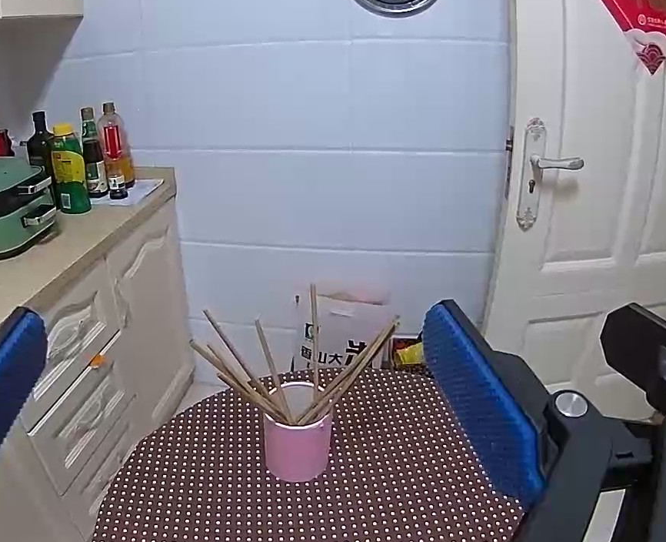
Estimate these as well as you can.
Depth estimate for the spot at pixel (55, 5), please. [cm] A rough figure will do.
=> 95 cm
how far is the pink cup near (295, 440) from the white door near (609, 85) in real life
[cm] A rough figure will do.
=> 96 cm
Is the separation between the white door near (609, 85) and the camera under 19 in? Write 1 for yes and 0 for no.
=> 0
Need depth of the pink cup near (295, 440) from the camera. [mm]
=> 508 mm
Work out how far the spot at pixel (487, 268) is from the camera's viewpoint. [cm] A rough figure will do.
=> 134 cm
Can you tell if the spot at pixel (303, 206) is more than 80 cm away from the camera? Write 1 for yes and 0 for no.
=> 1
